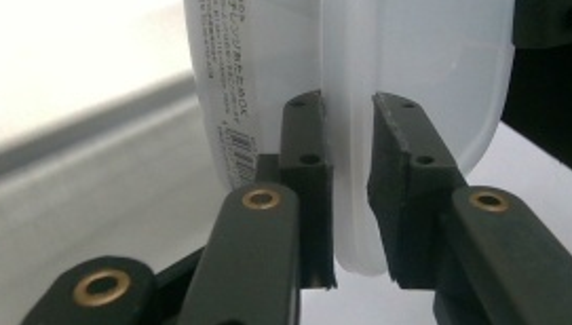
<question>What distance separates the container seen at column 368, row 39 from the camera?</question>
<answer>12.1 centimeters</answer>
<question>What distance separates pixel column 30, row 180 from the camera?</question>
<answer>35.6 centimeters</answer>
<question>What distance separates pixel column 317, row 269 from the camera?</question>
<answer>8.9 centimeters</answer>
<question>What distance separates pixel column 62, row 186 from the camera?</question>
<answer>35.8 centimeters</answer>
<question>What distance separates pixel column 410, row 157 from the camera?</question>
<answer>8.5 centimeters</answer>
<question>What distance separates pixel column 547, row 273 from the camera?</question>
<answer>5.9 centimeters</answer>
